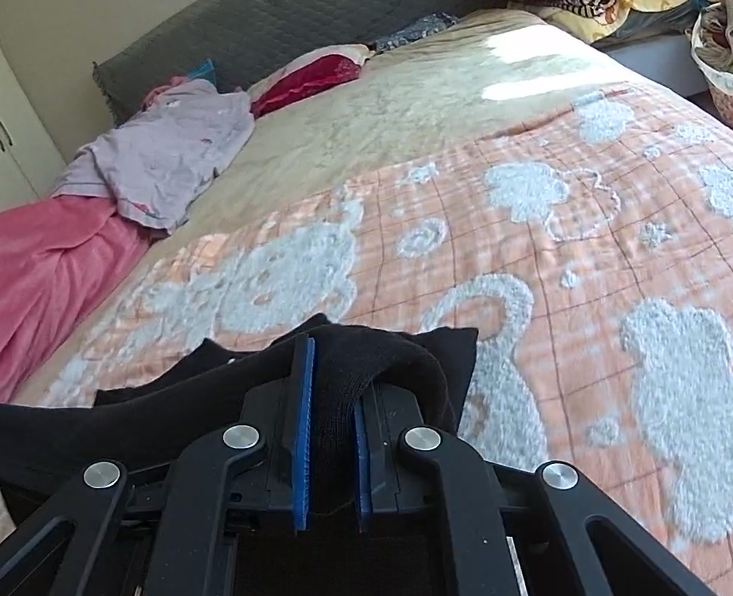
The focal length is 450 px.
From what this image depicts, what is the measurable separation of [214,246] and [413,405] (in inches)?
26.89

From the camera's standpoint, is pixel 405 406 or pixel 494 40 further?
pixel 494 40

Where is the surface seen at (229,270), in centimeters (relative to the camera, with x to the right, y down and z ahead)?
(-19.8, -3.8, 62.5)

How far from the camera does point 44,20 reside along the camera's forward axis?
1.81 m

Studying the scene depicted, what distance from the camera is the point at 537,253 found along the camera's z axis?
15.27 inches

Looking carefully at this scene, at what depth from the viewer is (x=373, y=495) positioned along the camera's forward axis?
0.07 m

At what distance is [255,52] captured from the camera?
1.82 m

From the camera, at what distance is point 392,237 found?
0.52 metres

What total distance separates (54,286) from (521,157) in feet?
2.71

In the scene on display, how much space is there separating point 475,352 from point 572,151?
0.33 m

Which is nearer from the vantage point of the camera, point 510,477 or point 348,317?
point 510,477

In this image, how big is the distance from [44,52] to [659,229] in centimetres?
313.6

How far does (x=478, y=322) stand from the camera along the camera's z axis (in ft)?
1.18

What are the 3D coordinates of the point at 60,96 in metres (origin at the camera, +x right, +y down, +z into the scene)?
(-1.926, -1.218, 2.125)

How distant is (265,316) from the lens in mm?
495

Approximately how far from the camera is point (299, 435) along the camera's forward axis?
8.2cm

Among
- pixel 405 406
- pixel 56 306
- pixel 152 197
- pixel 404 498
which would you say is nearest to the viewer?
pixel 404 498

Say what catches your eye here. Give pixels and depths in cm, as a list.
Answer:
- orange-and-white blanket (662, 271): 30.4 cm
- bed (442, 103): 83.0 cm
